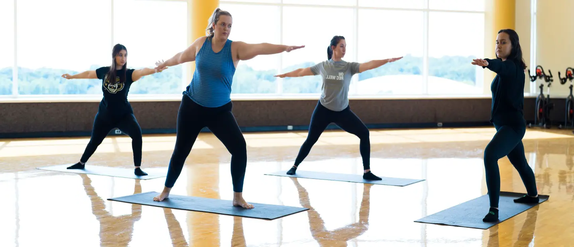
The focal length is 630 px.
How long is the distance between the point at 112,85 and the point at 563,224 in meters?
4.22

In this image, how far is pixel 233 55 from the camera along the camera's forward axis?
4.36 m

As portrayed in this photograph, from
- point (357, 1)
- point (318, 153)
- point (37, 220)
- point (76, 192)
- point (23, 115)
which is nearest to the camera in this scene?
point (37, 220)

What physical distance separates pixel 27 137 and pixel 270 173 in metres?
5.82

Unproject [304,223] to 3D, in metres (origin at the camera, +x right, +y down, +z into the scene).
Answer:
(0.12, 0.67, 4.24)

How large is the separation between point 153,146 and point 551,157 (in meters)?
5.54

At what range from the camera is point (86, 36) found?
11.7 metres

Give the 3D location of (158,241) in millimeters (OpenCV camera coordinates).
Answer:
(-746, 685, 3664)

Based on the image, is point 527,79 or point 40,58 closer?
point 40,58

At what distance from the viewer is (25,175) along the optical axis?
248 inches

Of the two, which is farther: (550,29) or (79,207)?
(550,29)

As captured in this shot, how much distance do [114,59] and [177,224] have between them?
2.65m

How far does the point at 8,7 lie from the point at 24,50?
0.79 meters

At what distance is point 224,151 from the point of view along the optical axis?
28.4 feet

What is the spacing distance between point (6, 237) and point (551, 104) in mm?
11652

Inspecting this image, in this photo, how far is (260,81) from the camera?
42.5 ft

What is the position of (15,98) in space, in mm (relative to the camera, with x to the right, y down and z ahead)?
(-4780, -445, 11117)

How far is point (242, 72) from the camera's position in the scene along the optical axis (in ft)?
42.2

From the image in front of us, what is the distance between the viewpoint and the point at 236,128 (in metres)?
4.50

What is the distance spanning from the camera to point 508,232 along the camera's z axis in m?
3.96

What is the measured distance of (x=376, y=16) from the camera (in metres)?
13.6

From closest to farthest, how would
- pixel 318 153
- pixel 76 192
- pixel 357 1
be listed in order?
pixel 76 192 → pixel 318 153 → pixel 357 1

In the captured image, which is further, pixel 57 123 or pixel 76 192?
pixel 57 123
